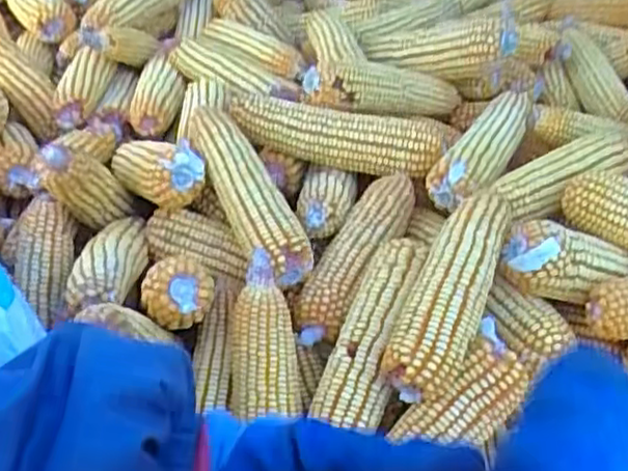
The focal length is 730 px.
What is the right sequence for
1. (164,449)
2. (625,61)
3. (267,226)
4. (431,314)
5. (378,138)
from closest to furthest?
(164,449)
(431,314)
(267,226)
(378,138)
(625,61)

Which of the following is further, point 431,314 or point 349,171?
point 349,171

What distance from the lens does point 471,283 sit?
0.542 meters

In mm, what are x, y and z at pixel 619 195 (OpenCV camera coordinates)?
(253, -33, 600)

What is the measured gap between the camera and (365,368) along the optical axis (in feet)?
1.764

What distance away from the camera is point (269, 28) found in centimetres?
94.2

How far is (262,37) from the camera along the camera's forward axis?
2.997ft

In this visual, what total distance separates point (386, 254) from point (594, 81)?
39.3 cm

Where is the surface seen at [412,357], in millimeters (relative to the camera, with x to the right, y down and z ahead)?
(69, 85, 504)

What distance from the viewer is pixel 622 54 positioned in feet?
2.764

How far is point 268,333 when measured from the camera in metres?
0.572

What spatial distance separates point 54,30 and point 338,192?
0.507 meters

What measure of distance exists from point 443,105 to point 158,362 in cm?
53.8

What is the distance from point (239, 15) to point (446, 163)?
1.445ft

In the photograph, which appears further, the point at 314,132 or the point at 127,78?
the point at 127,78

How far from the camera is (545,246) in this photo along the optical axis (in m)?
0.549

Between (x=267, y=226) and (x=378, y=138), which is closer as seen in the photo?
(x=267, y=226)

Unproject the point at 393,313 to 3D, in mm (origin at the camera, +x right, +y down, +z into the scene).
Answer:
(61, 60, 552)

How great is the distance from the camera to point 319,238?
0.667 m

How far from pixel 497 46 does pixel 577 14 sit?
35.1cm

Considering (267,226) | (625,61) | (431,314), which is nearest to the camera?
(431,314)

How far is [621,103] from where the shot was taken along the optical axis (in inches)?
32.34

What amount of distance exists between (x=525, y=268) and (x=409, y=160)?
7.41 inches
